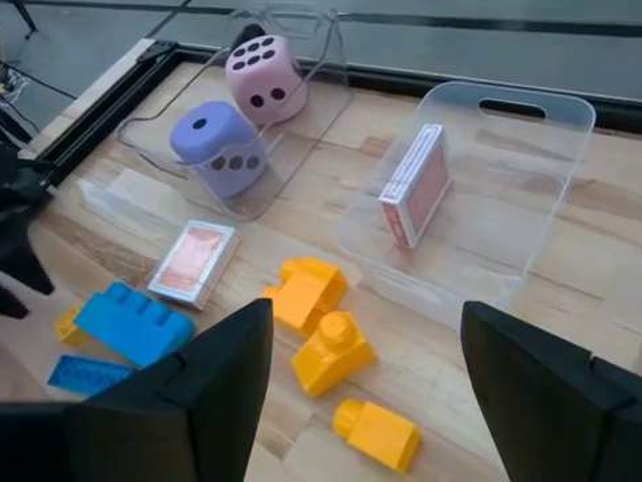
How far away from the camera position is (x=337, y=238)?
438 millimetres

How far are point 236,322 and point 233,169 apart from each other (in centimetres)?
41.3

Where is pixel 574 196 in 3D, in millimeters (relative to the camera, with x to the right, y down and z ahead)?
(225, -40, 379)

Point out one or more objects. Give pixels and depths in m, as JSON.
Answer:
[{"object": "pink die", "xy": [262, 72], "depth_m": 0.514}, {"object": "card deck", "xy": [415, 189], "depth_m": 0.368}, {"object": "purple die", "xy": [217, 139], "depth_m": 0.460}]

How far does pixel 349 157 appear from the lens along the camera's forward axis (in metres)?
0.497

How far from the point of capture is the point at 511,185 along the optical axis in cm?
40.6

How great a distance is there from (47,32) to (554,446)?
4.879 m

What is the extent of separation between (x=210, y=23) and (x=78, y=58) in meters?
1.167

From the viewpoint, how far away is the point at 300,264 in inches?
15.60

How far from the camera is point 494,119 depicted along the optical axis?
45.9cm

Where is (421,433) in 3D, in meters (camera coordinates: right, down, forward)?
(0.074, 0.140, 0.314)

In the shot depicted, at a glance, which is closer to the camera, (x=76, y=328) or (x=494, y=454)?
(x=494, y=454)

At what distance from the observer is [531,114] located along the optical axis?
431 mm

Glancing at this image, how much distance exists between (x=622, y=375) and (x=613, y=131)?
0.424 metres

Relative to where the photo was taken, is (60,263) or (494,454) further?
(60,263)

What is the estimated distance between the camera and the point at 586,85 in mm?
1591

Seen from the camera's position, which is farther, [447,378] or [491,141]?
[491,141]

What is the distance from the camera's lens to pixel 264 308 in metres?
0.099
